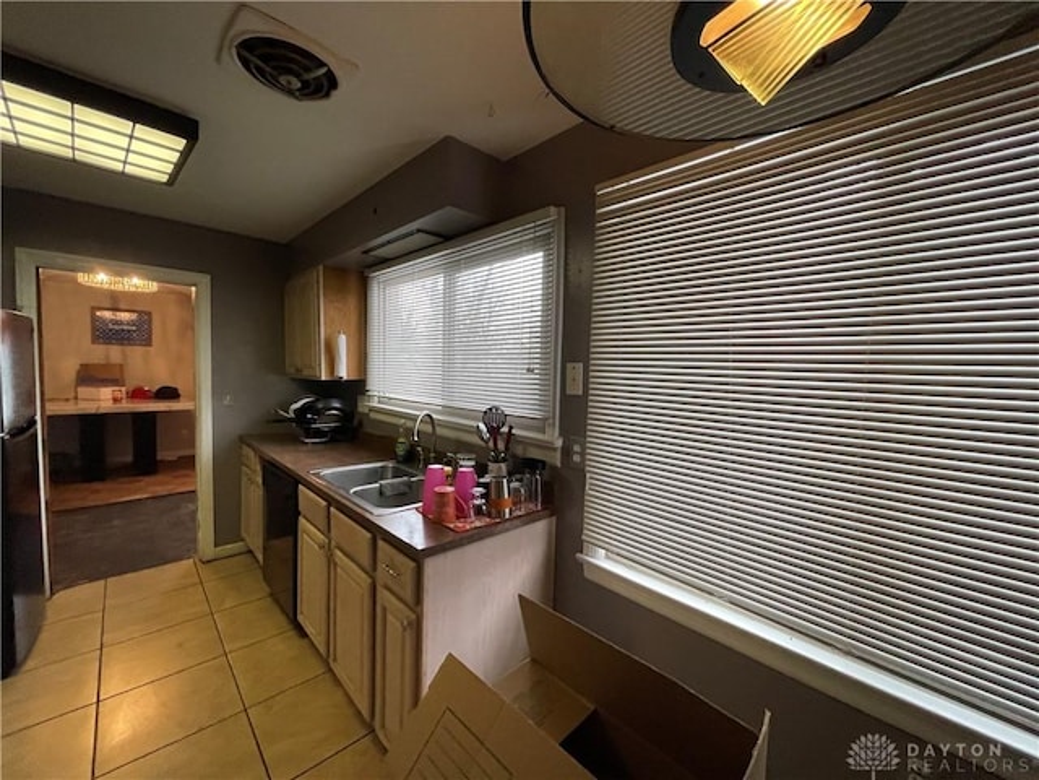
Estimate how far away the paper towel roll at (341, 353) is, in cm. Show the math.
Edge pixels: (341, 332), (341, 379)
True span ≈ 32.2 cm
Span in the image = 379 - 332 = 47 px
Focal length ≈ 400 px
Distance from the camera = focal length × true span / span in the image = 400 × 32.2 / 47 = 274.0 cm
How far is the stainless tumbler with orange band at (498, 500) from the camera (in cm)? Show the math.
Edge pixels: (500, 475), (500, 519)
True span ≈ 16.8 cm
Span in the image = 519 - 475 = 44 px
Distance from the camera = focal length × true span / span in the image = 400 × 16.8 / 44 = 152.7 cm
